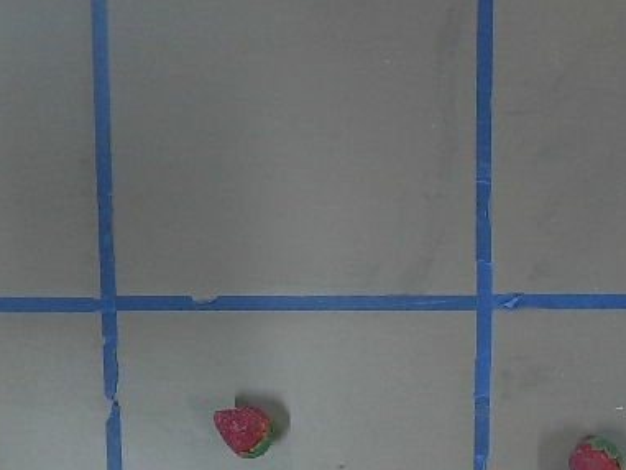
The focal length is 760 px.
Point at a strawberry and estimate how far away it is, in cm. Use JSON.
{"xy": [247, 429], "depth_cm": 47.8}
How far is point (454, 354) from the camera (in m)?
0.499
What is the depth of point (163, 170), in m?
0.489
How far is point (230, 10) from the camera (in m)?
0.478
